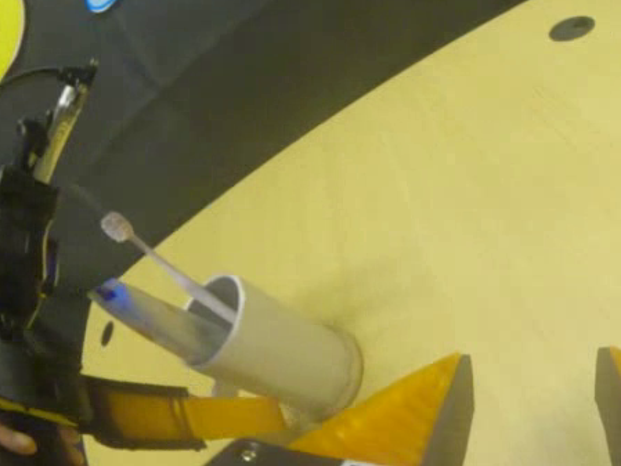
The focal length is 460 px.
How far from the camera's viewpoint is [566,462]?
0.16m

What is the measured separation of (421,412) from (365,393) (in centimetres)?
16.5

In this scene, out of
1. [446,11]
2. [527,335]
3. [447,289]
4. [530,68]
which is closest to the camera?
[527,335]

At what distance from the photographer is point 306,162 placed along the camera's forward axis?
535 mm

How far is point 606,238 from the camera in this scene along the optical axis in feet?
0.69

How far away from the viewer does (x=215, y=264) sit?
1.681 feet

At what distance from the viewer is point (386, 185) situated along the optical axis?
391 mm

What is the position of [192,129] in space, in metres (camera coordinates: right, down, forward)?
(-0.183, -0.160, 0.641)

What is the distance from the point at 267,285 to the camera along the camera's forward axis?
0.41 m

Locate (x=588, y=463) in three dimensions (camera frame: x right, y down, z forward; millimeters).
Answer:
(107, 123, 151)

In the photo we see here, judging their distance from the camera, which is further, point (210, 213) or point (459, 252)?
point (210, 213)

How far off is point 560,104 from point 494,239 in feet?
0.48

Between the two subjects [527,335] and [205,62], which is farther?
[205,62]

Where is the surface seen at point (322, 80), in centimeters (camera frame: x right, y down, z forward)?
(0.6, -22.5, 58.0)

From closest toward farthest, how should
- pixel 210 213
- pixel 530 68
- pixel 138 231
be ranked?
pixel 530 68 < pixel 210 213 < pixel 138 231

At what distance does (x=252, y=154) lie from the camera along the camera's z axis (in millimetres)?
667

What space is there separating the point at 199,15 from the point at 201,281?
360 mm

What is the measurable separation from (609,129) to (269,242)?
33.4cm

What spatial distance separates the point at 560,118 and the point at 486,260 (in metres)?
0.14

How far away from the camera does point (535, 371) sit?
199 millimetres

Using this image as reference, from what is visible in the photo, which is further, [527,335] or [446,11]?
[446,11]

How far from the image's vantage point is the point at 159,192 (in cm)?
72.7

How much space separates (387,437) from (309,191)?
0.39m
